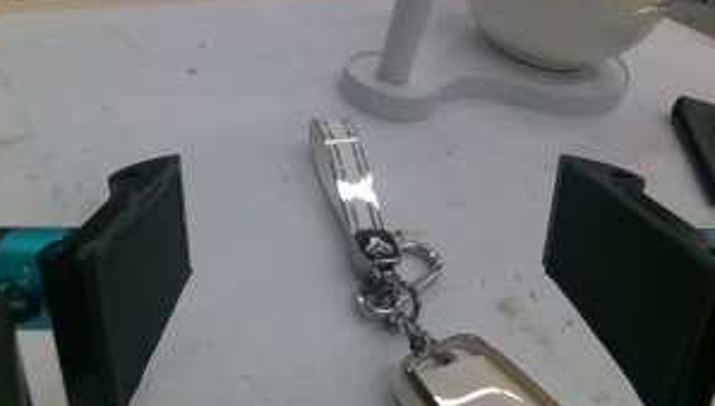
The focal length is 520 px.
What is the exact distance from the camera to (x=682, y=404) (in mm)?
78

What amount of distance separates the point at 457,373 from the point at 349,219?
0.07m

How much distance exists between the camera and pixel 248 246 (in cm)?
20.2

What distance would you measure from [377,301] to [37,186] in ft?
0.46

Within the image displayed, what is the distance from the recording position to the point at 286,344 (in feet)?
0.57

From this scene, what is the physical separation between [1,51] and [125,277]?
26.2 centimetres

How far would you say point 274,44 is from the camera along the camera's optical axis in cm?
33.4

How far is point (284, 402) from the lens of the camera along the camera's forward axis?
159 millimetres

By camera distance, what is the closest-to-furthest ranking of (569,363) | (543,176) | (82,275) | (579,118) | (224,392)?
(82,275) < (224,392) < (569,363) < (543,176) < (579,118)

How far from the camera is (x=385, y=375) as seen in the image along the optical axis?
17.4 cm

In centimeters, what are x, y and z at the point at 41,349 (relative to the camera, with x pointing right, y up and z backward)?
(-9.4, -4.4, -15.0)

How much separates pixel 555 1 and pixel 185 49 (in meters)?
0.22

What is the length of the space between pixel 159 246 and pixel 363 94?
220mm

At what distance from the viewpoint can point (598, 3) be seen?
309 mm

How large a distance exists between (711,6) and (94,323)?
13.524 ft

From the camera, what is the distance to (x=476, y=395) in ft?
0.52

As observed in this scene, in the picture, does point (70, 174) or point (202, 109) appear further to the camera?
point (202, 109)

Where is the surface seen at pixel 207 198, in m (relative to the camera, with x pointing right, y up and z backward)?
(-0.063, 0.002, -0.216)

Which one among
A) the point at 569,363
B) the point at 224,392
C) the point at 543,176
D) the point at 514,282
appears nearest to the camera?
the point at 224,392

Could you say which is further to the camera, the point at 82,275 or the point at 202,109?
the point at 202,109

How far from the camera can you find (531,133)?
320 mm

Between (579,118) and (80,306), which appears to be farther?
(579,118)

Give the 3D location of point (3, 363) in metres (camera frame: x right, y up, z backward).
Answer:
(-0.036, -0.016, -0.051)
